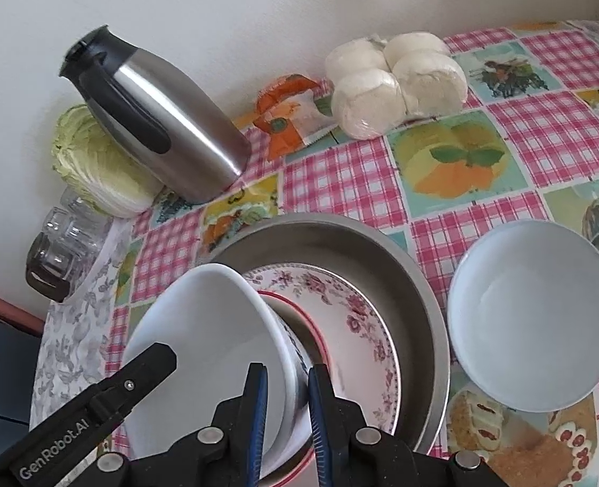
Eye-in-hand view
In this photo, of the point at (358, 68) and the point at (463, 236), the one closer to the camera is the point at (463, 236).
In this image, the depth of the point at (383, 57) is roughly 31.5cm.
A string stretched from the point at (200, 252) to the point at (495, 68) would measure 44.0cm.
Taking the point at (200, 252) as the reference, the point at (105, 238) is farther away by 14.7cm.
